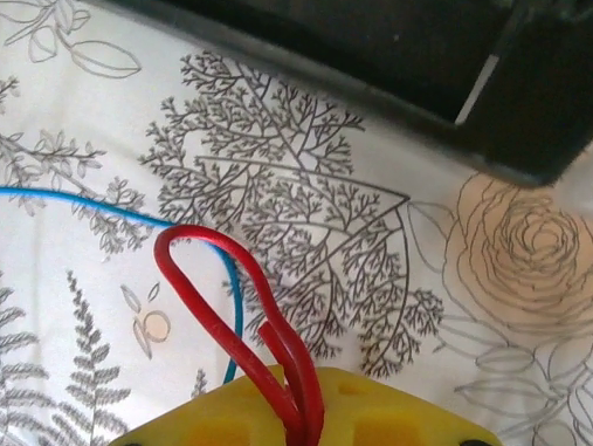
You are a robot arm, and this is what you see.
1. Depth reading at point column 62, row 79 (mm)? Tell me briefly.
116 millimetres, roughly.
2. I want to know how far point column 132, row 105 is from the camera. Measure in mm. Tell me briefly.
Roughly 112 millimetres.
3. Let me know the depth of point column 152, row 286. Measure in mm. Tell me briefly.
113 millimetres.
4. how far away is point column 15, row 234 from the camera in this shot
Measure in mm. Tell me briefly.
About 122 millimetres from the camera.
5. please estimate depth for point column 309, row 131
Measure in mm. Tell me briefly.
Approximately 102 millimetres.
